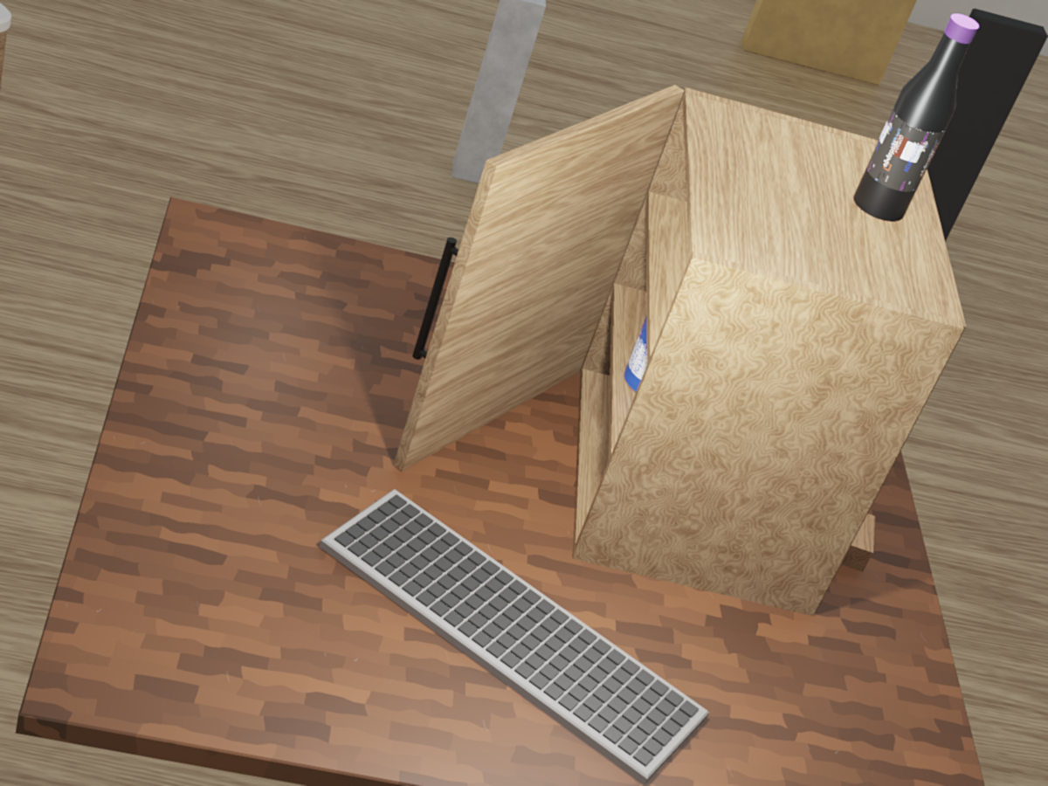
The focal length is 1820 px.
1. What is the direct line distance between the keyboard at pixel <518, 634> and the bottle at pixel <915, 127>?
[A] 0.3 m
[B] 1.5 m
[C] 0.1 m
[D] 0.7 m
D
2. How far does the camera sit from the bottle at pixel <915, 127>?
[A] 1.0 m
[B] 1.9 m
B
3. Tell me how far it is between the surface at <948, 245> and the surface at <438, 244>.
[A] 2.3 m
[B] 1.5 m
B
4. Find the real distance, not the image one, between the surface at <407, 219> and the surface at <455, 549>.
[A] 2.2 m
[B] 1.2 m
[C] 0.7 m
A
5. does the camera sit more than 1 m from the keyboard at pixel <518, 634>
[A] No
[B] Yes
B
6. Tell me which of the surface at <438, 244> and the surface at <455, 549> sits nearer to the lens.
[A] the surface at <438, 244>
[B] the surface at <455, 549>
B
